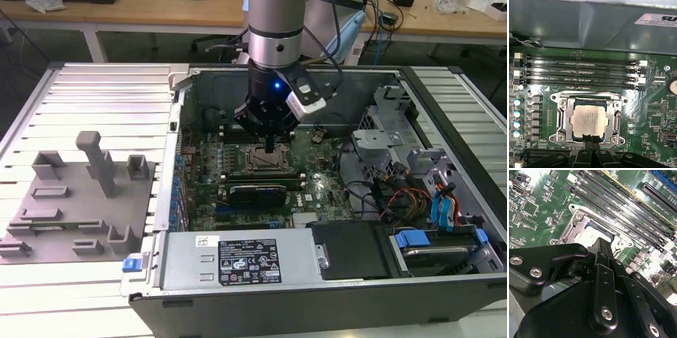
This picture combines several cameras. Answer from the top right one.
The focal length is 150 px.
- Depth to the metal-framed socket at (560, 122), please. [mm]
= 191
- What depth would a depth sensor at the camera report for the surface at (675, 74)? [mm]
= 207
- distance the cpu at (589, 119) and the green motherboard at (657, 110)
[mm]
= 96
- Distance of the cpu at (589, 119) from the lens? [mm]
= 191
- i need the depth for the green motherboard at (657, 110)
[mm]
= 209
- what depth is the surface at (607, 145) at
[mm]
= 201
